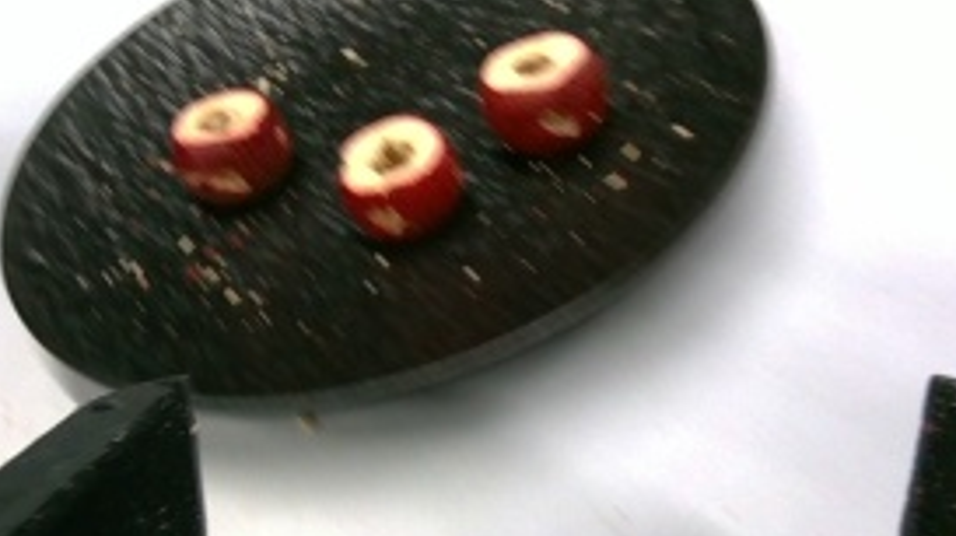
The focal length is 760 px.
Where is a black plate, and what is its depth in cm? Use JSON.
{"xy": [250, 299], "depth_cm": 18.0}
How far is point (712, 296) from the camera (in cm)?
17.0
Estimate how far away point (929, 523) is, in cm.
8.5
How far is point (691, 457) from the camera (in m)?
0.148
